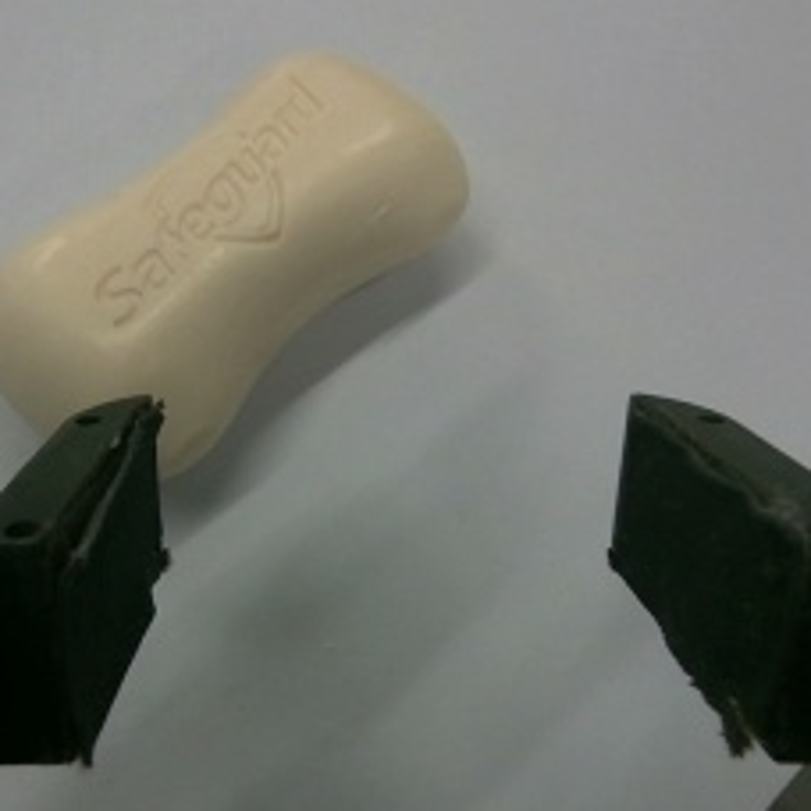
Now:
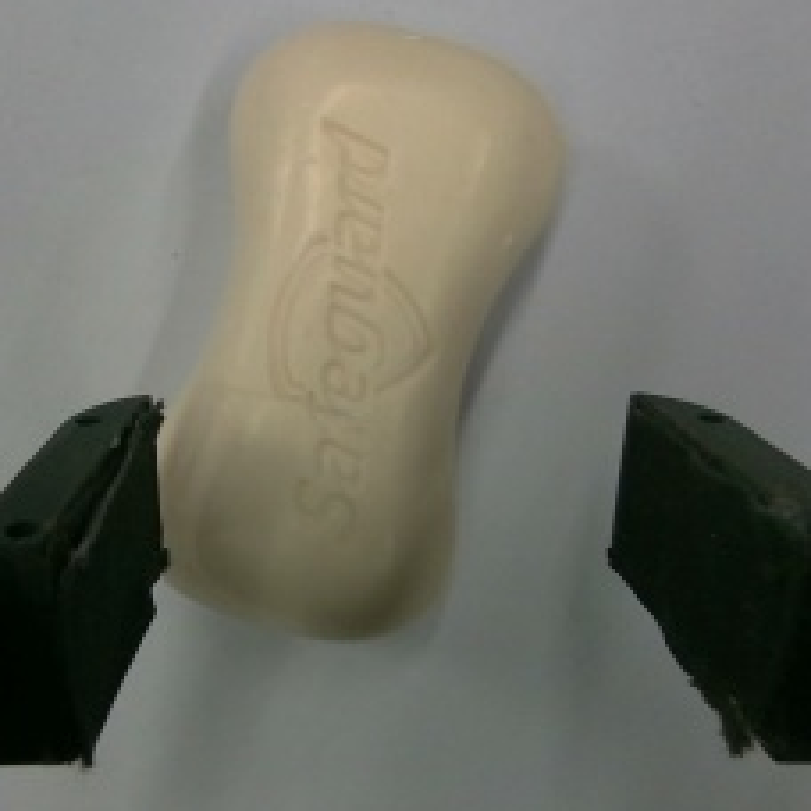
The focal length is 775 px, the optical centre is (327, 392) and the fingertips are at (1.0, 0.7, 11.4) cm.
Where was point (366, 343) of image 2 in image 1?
[230, 206]
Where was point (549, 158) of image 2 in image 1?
[446, 181]
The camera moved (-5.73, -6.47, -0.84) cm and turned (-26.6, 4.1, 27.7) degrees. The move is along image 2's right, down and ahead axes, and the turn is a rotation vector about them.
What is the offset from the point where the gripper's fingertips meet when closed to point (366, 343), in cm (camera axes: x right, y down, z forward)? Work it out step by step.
In image 1: (230, 206)
Lens distortion: small
With the camera's turn undone = (230, 206) rotated by (26.6, -4.1, -27.7) degrees = (-53, -140)
Shift in y = -140 − 343 = -483 px
Pixels from centre = -140 − 392 = -532 px
Depth = (focal length × move down − pixels from centre × move ahead) / shift = (775 × (-6.47) − (-532) × (-0.84)) / (-483) = (-5014.25 − 446.88) / (-483) = -5461.13 / (-483) = 11.3 cm
Right of the camera = (x − centre x) × depth / focal length = (366 − 327) × 11.3 / 775 = 0.6 cm
Down from the camera = (y − centre y) × depth / focal length = (343 − 392) × 11.3 / 775 = -0.7 cm
From the fingertips = (right, down, depth) − fingertips = (0.6, -0.7, 11.3) − (1.0, 0.7, 11.4) = (-0.4, -1.4, -0.1) cm
Would the fingertips close on that exact spot? maybe
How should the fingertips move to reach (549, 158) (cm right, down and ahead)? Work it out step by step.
In image 1: (446, 181)
Lens distortion: small
With the camera's turn undone = (446, 181) rotated by (26.6, -4.1, -27.7) degrees = (169, -314)
Shift in y = -314 − 158 = -472 px
Pixels from centre = -314 − 392 = -706 px
Depth = (focal length × move down − pixels from centre × move ahead) / shift = (775 × (-6.47) − (-706) × (-0.84)) / (-472) = (-5014.25 − 593.04) / (-472) = -5607.29 / (-472) = 11.9 cm
Right of the camera = (x − centre x) × depth / focal length = (549 − 327) × 11.9 / 775 = 3.4 cm
Down from the camera = (y − centre y) × depth / focal length = (158 − 392) × 11.9 / 775 = -3.6 cm
From the fingertips = (right, down, depth) − fingertips = (3.4, -3.6, 11.9) − (1.0, 0.7, 11.4) = (2.4, -4.3, 0.5) cm
Would the fingertips close on that exact spot? no
